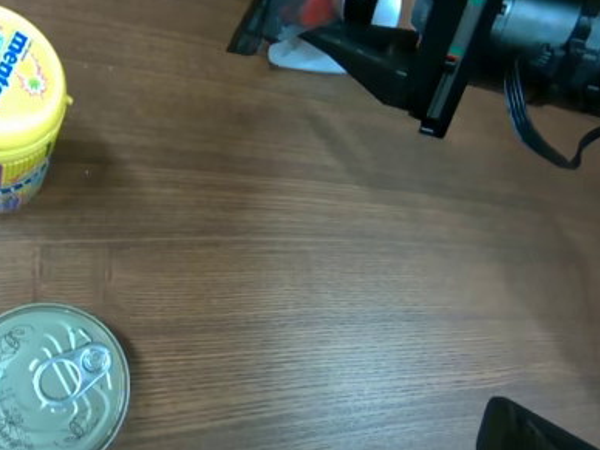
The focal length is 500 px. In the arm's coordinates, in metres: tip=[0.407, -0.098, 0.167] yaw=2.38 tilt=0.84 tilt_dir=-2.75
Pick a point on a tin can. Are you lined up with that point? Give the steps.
Tin can: at (37, 393)
Spot straight below the gripper: (88, 407)
Gap right in the image ≈ -0.022 m
Gap up in the image ≈ 0.006 m
Image right, in the arm's axes = (cos(yaw), sin(yaw)) = (cos(2.38), sin(2.38)) = (-0.724, 0.690)
Image up, in the arm's axes = (-sin(yaw), cos(yaw)) = (-0.690, -0.724)
Move = gap right · image right + gap up · image up = -0.022 · (-0.724, 0.690) + 0.006 · (-0.690, -0.724) = (0.012, -0.020) m
New position = tip + move = (0.407, -0.098) + (0.012, -0.020) = (0.419, -0.118) m
Length of the move = √(0.012² + (-0.020)²) = 0.023 m
Lined up (within 0.02 m)? 0.023 ≥ 0.02, so no
